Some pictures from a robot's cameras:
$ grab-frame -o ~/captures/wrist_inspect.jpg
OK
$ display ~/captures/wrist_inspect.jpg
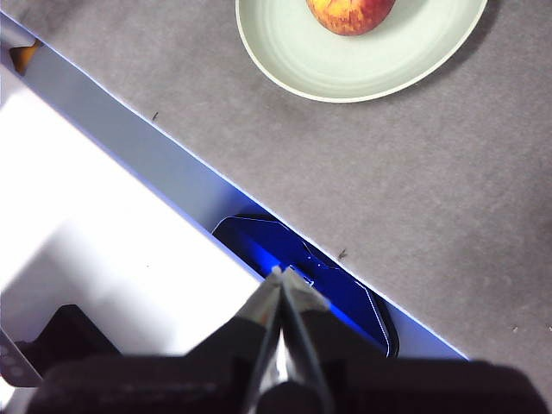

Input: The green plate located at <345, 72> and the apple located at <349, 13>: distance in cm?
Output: 5.0 centimeters
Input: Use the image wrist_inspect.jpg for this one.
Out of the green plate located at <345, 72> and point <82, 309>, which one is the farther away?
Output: point <82, 309>
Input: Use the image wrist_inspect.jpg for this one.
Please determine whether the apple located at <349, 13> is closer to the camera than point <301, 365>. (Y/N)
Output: N
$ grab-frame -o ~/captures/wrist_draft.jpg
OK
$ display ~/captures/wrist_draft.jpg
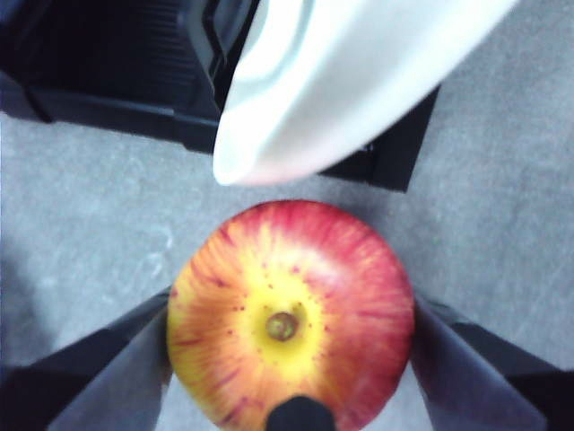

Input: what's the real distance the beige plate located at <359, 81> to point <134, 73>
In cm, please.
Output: 17.3 centimeters
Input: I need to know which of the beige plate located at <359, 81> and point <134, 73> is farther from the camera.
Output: point <134, 73>
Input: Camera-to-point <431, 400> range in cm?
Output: 11.7 centimeters
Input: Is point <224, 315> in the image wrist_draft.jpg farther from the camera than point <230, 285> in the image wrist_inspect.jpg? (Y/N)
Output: N
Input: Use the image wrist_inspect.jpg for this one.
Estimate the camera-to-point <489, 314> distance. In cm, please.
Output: 27.1 centimeters
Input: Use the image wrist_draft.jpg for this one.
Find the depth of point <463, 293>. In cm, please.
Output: 15.6 centimeters
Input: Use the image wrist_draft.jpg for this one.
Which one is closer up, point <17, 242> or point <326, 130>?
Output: point <326, 130>
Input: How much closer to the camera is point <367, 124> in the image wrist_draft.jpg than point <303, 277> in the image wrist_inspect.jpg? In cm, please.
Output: 83.1 centimeters
